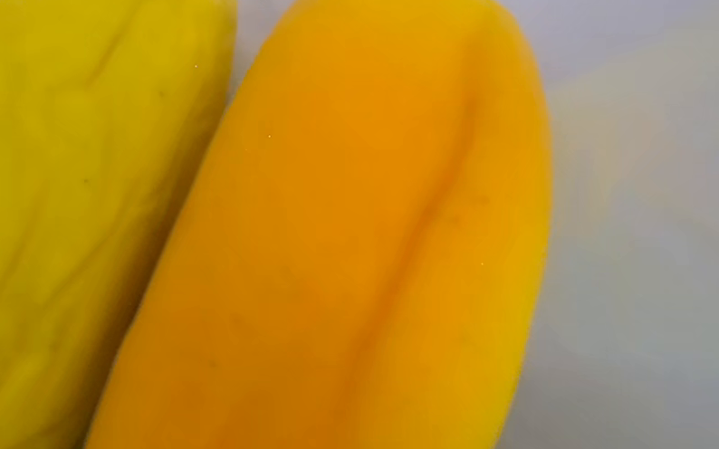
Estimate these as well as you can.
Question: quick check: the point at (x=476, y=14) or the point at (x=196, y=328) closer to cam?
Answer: The point at (x=196, y=328)

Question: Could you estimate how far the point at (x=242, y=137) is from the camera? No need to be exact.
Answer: Approximately 77 millimeters

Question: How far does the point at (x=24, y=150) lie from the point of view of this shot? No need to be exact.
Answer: Approximately 66 millimeters

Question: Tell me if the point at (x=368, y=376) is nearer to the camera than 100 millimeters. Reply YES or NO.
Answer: YES

